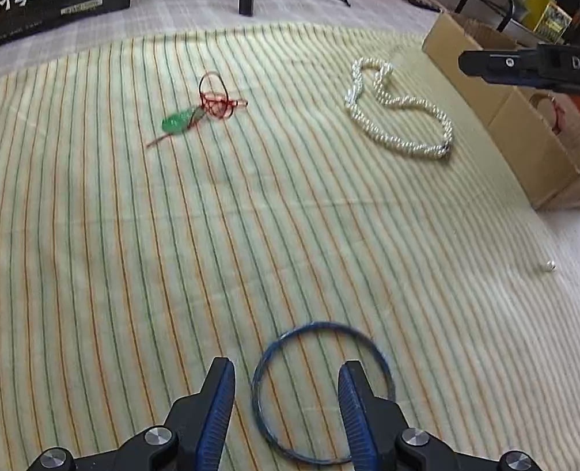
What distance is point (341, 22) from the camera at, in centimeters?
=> 37.3 cm
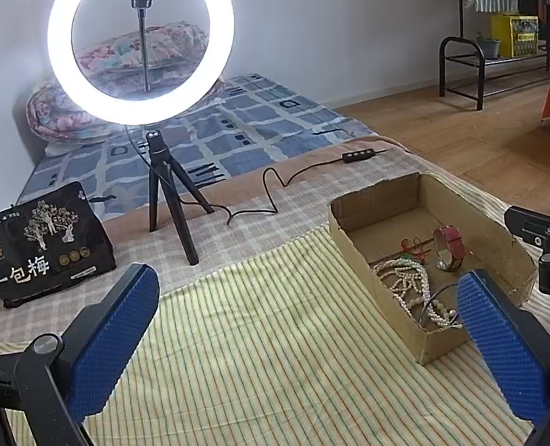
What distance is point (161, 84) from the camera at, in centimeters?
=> 114.1 cm
